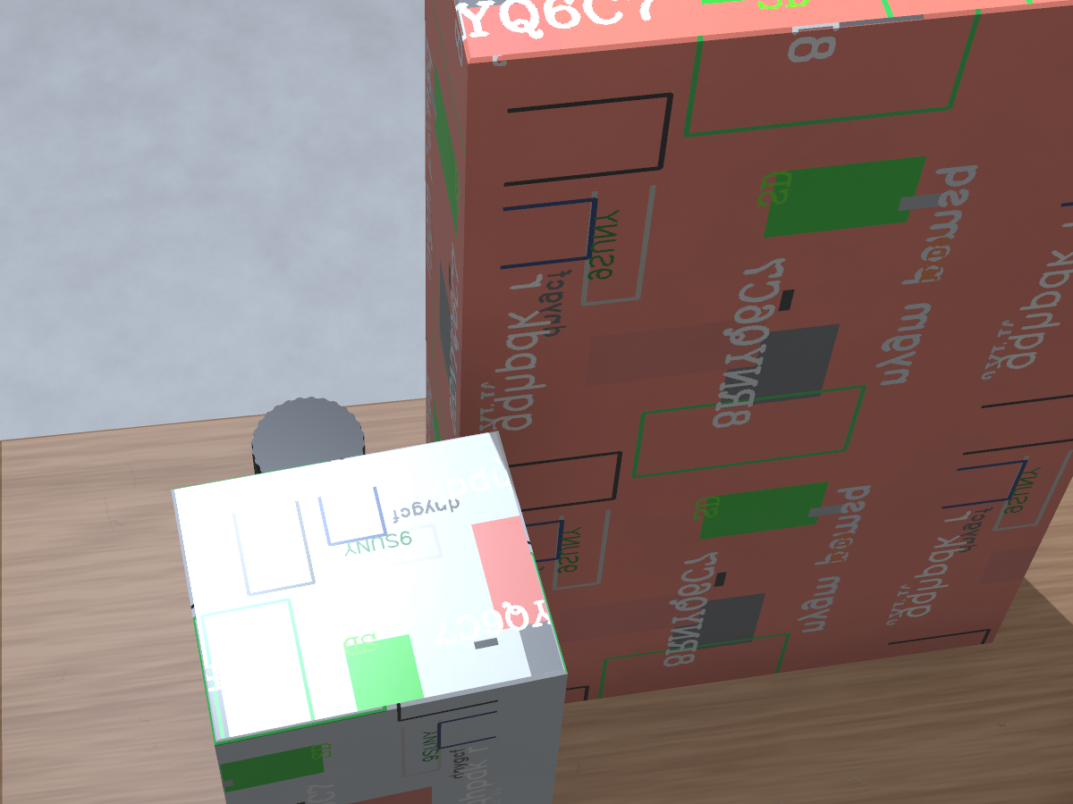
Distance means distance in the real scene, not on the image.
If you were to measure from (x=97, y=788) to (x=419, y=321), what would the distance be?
3.940 feet

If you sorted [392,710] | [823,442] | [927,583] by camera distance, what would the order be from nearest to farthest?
1. [392,710]
2. [823,442]
3. [927,583]

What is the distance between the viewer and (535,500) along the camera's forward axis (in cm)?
54.7

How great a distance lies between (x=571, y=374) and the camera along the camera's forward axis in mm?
501

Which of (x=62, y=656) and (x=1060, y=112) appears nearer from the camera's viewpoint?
(x=1060, y=112)

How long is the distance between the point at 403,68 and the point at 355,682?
1.610 m

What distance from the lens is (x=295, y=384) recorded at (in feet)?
5.801

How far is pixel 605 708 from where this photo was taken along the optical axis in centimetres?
65.5

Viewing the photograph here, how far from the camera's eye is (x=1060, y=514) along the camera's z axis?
0.706 metres

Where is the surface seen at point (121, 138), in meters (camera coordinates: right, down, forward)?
(-0.402, -0.255, 1.927)

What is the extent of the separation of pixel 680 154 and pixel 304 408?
0.290 meters

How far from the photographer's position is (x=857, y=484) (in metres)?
0.571

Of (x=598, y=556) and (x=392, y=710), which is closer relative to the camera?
(x=392, y=710)

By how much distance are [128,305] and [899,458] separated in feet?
4.389

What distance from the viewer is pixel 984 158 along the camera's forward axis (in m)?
0.460

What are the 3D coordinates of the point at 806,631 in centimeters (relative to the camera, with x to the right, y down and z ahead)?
(8.7, 7.4, 64.2)

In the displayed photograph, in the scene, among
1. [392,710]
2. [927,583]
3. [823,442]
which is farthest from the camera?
[927,583]

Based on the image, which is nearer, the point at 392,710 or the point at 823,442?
the point at 392,710

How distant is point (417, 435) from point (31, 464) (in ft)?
0.445

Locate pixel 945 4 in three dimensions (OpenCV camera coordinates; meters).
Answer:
(0.086, -0.084, 0.420)

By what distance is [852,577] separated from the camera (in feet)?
2.026

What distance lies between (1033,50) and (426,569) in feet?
0.583

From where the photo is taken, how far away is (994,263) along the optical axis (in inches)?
19.47
